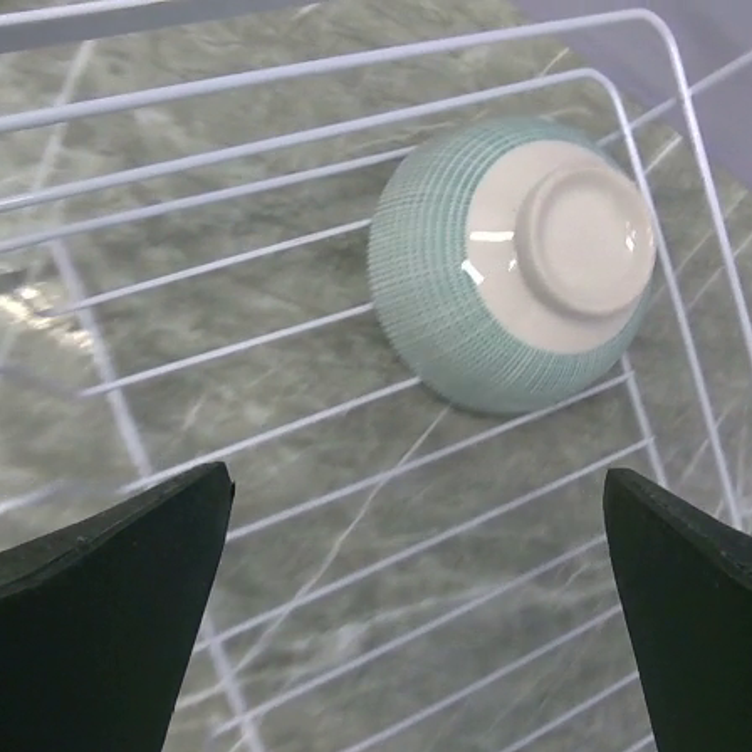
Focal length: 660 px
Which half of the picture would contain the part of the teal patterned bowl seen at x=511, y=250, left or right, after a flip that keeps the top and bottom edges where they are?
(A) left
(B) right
(A)
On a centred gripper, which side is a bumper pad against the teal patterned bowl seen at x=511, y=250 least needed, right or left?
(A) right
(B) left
(B)
